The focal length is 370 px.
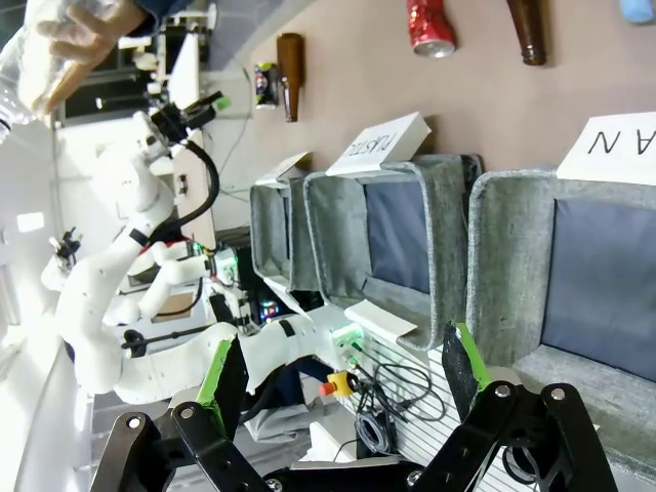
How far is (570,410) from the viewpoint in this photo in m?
0.078

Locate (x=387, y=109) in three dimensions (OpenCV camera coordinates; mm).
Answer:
(104, -225, 537)

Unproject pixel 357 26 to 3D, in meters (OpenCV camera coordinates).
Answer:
(0.062, -0.383, 0.541)

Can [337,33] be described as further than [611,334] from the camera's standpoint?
Yes

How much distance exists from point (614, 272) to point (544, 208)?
87 millimetres

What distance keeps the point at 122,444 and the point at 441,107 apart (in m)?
0.473

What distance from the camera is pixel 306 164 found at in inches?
31.31

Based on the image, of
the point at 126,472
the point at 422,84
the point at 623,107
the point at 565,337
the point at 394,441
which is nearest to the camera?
the point at 126,472

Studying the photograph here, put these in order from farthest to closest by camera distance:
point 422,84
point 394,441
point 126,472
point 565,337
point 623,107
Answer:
point 394,441, point 422,84, point 565,337, point 623,107, point 126,472

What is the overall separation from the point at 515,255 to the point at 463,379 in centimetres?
23.2

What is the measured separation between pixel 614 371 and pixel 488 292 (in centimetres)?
14.8

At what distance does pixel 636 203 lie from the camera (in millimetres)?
221

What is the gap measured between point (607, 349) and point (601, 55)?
10.14 inches

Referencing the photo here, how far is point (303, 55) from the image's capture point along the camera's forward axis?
71.1 centimetres

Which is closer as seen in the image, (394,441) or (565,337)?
(565,337)

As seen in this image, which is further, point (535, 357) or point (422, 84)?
point (422, 84)

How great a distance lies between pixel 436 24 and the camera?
1.190 feet

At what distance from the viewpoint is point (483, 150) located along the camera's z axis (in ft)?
1.263

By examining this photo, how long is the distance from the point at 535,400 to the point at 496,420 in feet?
0.067

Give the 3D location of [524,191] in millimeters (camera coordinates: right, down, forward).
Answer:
(171, -54, 278)

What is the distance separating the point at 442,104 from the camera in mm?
429

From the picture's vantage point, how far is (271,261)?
2.938 ft

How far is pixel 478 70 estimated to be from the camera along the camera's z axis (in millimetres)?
360
